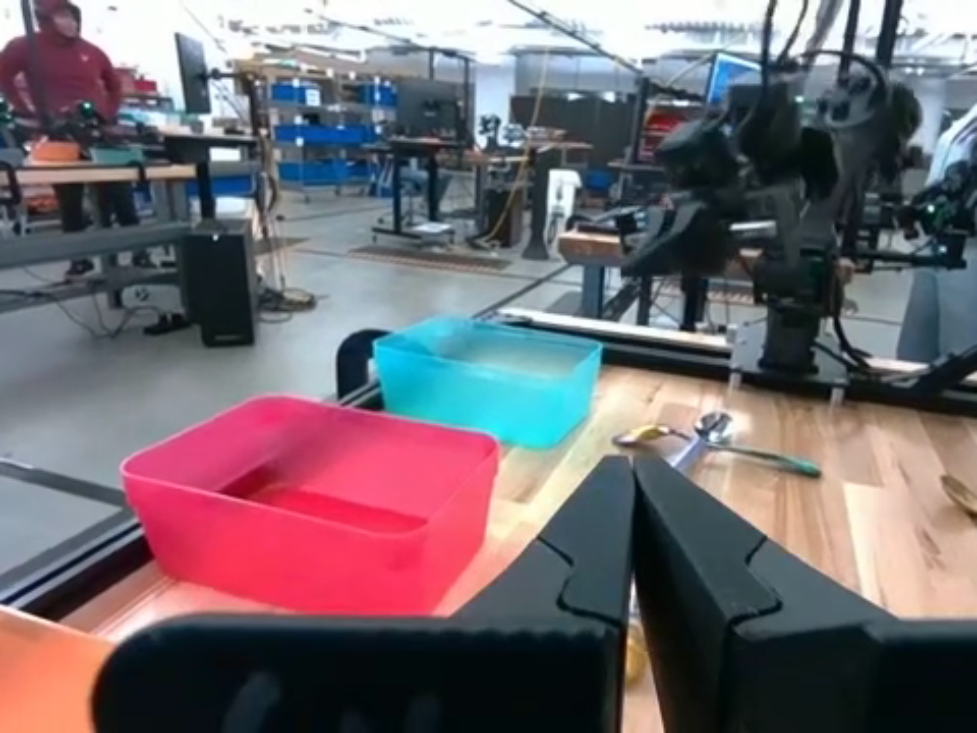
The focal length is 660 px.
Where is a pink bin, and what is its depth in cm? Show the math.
Pixel: (338, 532)
Opposite edges: (123, 473), (484, 538)
Span in pixels = √((484 - 123)² + (538 - 473)²) = 367 px
True span ≈ 20.2 cm
Depth = focal length · true span / span in pixels = 660 · 20.2 / 367 = 36.3 cm
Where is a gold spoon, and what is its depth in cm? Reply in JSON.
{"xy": [959, 491], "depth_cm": 51.8}
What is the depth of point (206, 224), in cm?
337.4
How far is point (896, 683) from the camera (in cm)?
3.6
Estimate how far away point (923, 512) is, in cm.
49.3
